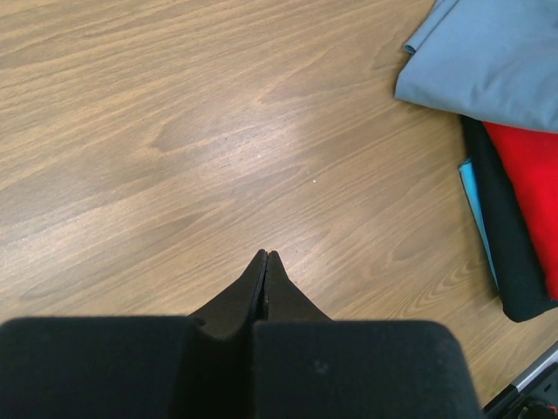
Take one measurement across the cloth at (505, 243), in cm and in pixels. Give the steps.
Real size ≈ 23.0 cm
Edge pixels: (463, 135), (534, 316)
Size in pixels = √((534 − 463)² + (316 − 135)²) = 194 px
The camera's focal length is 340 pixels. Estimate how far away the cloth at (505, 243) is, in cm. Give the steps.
Depth = focal length × real size / size in pixels = 340 × 23.0 / 194 = 40.3 cm
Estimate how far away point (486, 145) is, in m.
0.386
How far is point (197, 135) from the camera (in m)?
0.303
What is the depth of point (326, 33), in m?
0.342
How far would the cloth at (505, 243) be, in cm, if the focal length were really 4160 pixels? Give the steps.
Depth = focal length × real size / size in pixels = 4160 × 23.0 / 194 = 493.2 cm
